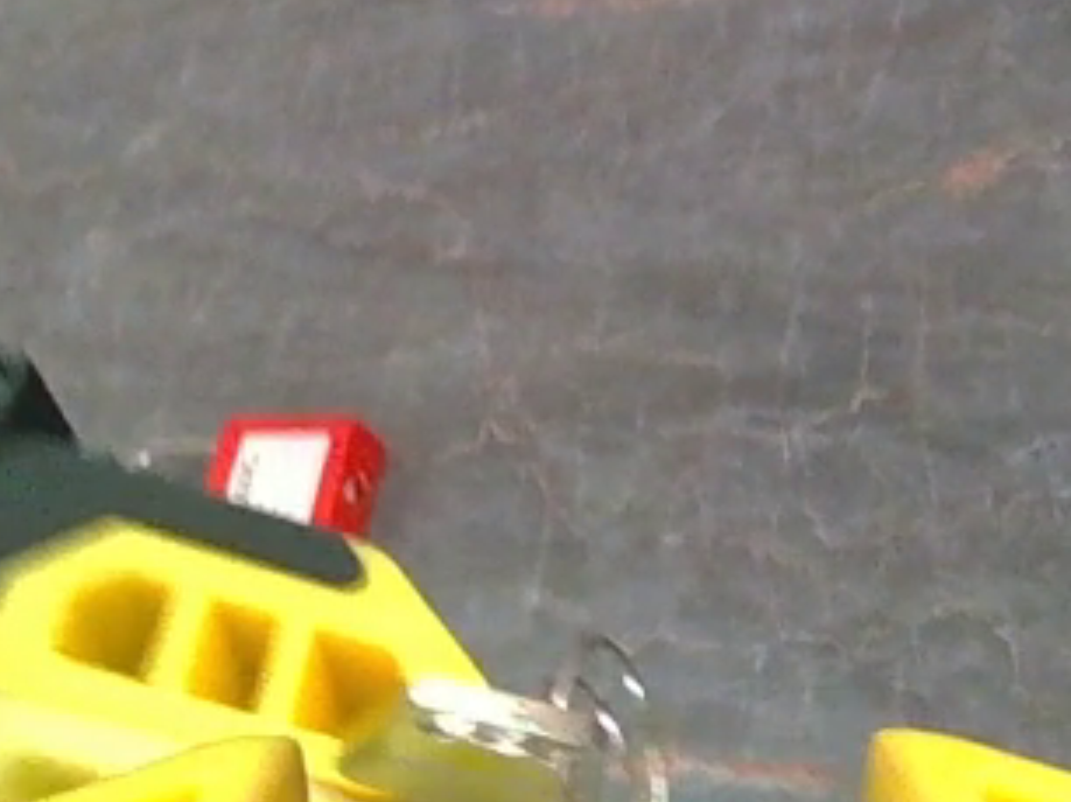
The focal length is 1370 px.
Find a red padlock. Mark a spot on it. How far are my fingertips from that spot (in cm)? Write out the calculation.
Where the fingertips would meet: pixel (586, 797), depth ≈ 9.3 cm
Red padlock: pixel (313, 471), depth ≈ 37.9 cm
Forward = object depth − fingertip depth = 37.9 − 9.3 = 28.6 cm
Right of the fingertips ≈ -7.4 cm
Down from the fingertips ≈ 1.7 cm
Straight-line distance = √(forward² + right² + down²) = √(28.6² + (-7.4)² + 1.7²) = 29.6 cm
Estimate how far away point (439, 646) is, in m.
0.140
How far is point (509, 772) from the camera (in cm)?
12.3
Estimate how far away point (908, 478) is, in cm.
33.7
